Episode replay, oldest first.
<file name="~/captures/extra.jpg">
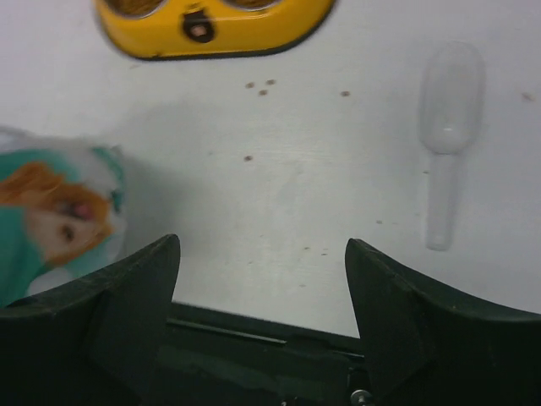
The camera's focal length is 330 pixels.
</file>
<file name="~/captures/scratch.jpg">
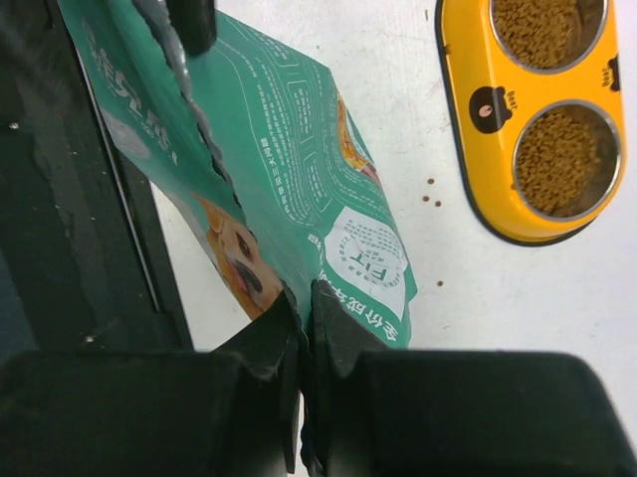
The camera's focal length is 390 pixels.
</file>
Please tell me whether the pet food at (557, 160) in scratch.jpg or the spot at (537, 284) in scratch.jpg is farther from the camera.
The spot at (537, 284) in scratch.jpg is the farther one.
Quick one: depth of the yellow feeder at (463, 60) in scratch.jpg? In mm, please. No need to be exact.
Roughly 438 mm from the viewpoint.
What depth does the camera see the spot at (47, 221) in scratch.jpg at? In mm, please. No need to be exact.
The camera is 420 mm from the spot at (47, 221) in scratch.jpg.
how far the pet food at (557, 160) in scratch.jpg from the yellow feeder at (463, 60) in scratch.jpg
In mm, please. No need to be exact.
About 159 mm, straight-line.
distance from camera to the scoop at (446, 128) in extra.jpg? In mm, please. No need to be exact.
That's 399 mm.
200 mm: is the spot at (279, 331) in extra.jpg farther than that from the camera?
yes
